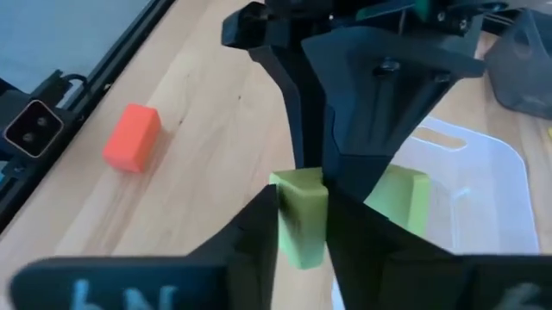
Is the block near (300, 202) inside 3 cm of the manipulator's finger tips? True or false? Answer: true
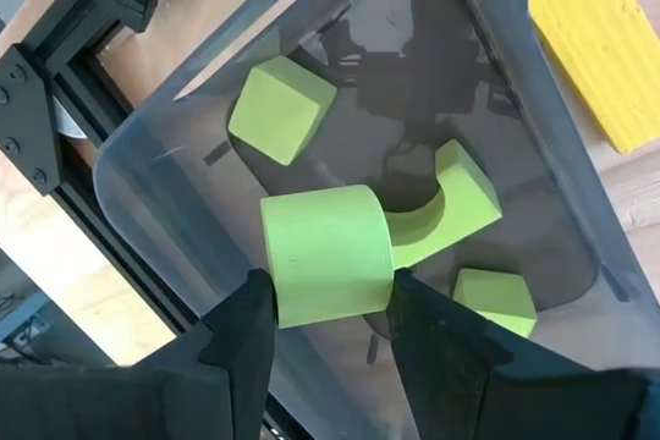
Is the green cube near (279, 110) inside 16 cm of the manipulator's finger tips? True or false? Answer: true
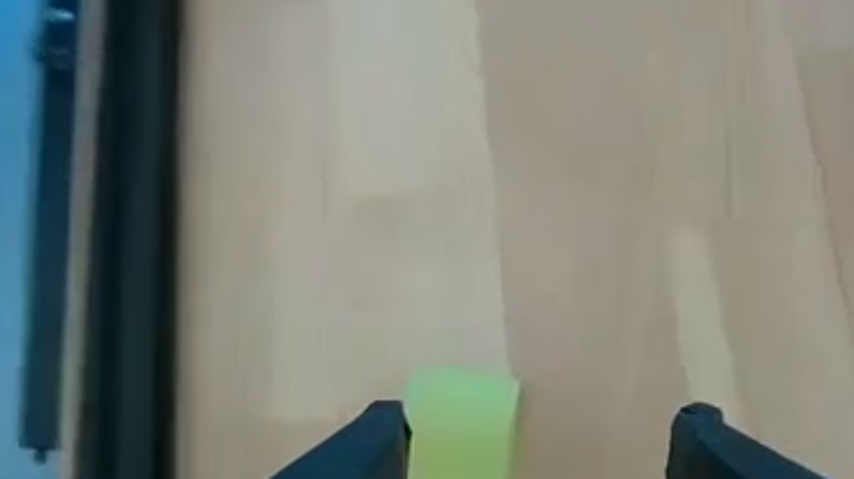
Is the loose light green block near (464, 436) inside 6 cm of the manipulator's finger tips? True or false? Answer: false
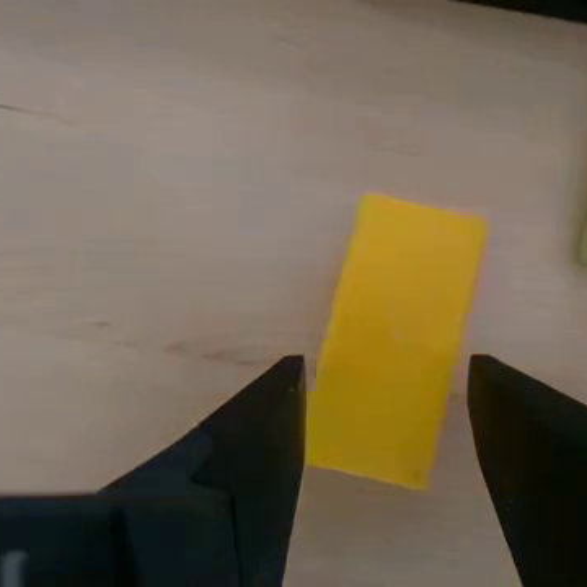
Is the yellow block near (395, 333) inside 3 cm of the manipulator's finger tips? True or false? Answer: true
